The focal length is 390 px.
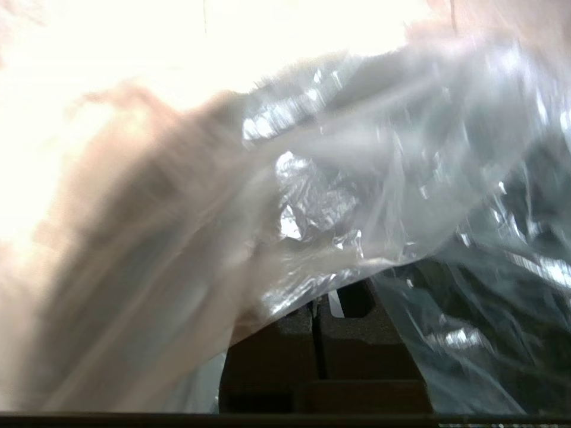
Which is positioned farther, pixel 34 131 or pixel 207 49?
pixel 207 49

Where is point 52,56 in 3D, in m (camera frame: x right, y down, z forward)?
(-0.228, -0.154, 0.360)

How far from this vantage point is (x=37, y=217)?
35.3 cm

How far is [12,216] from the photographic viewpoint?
0.346m

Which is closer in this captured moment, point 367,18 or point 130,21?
point 130,21

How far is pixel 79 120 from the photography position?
0.367 metres

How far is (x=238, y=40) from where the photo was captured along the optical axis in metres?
0.419

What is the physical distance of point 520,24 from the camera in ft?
1.758

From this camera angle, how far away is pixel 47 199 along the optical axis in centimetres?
35.7

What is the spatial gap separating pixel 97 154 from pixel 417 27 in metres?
0.401

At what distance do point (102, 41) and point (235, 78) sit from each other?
0.137m

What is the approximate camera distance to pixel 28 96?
35.2 centimetres

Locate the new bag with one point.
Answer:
[385,197]

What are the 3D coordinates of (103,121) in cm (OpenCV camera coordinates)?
(-18.4, -9.3, 37.5)

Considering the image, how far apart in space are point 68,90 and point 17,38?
64 millimetres

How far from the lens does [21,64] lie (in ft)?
1.151

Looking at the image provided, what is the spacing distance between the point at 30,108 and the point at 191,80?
157 millimetres

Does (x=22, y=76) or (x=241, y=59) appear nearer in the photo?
(x=22, y=76)
